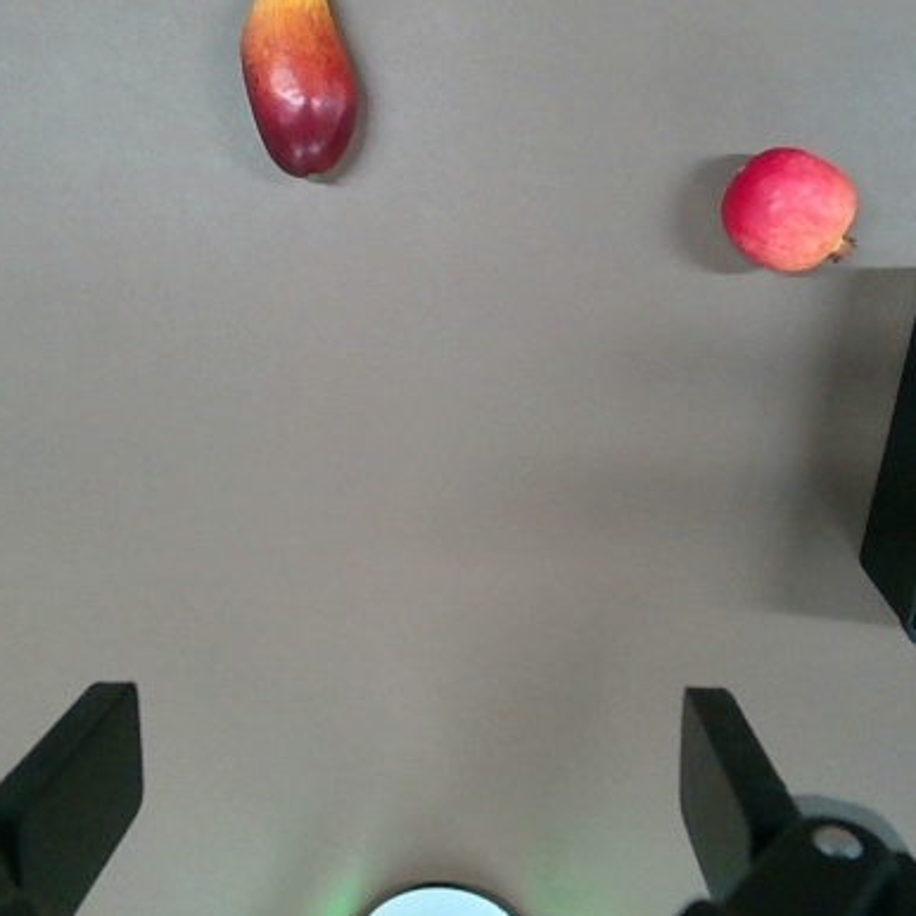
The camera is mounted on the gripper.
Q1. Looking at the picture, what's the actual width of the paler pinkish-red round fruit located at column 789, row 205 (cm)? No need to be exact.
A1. Roughly 8 centimetres.

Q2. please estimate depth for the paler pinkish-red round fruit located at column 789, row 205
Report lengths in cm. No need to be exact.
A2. Somewhere near 55 centimetres.

